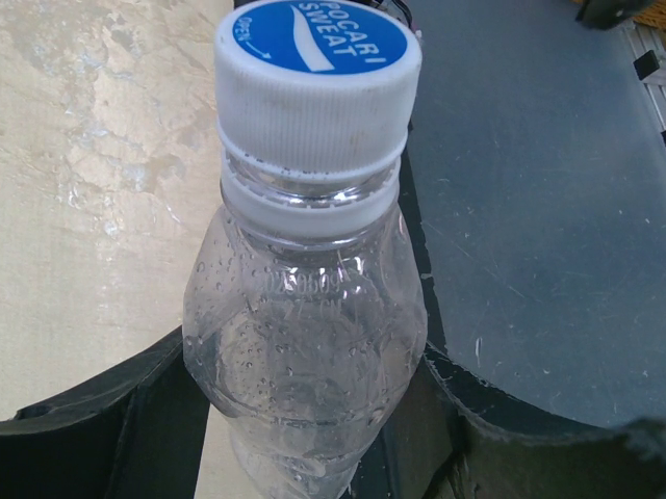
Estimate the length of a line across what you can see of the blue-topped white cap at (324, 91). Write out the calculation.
True size ~ 2.8 cm
Endpoints: (216, 89), (414, 93)
Size in the image = sqrt((414 - 216)**2 + (93 - 89)**2) = 198 px
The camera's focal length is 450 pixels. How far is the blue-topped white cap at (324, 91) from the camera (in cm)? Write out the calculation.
Depth = focal length * true size / size in the image = 450 * 2.8 / 198 = 6.4 cm
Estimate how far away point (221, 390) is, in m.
0.100
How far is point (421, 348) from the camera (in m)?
0.109
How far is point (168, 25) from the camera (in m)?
0.389
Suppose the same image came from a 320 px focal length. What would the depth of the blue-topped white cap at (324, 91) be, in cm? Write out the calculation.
Depth = focal length * true size / size in the image = 320 * 2.8 / 198 = 4.5 cm
